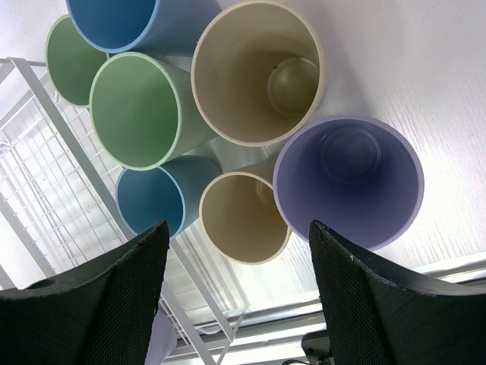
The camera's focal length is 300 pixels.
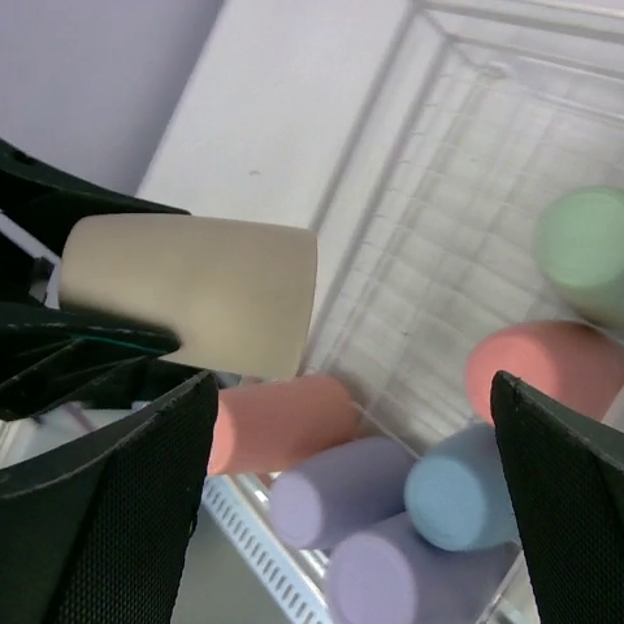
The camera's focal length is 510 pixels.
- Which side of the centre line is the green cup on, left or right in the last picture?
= right
